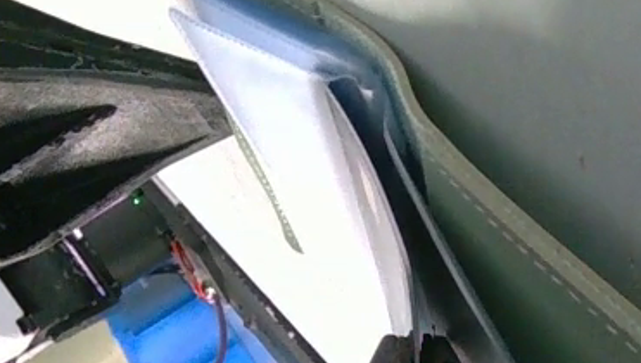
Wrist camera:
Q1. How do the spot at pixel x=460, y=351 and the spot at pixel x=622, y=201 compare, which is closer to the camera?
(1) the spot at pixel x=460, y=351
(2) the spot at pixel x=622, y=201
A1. 2

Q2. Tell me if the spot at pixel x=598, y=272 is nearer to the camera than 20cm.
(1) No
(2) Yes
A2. 2

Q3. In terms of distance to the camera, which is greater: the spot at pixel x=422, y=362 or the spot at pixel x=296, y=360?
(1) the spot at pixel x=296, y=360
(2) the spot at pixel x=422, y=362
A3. 1

